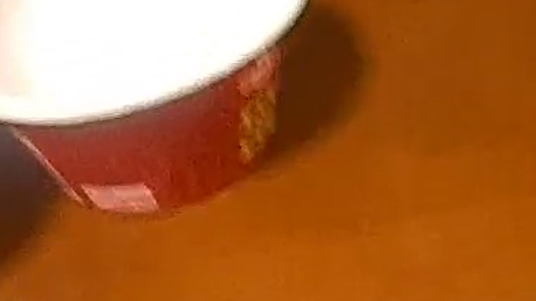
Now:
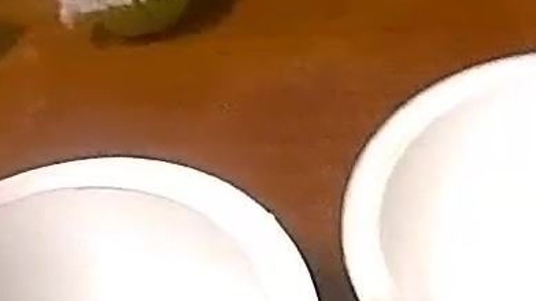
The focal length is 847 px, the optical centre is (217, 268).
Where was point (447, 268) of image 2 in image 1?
[35, 72]
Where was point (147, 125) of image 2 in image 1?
out of view
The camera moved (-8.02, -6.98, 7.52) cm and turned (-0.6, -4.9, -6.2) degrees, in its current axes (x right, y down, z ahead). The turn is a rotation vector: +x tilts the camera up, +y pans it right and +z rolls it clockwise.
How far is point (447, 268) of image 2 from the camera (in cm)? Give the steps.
Match in image 1: (35, 72)
Lens distortion: too large to triangulate
Estimated depth ~ 18.6 cm
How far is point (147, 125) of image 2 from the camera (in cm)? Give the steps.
Match in image 1: out of view, so can't triangulate
Estimated depth ~ 29.6 cm
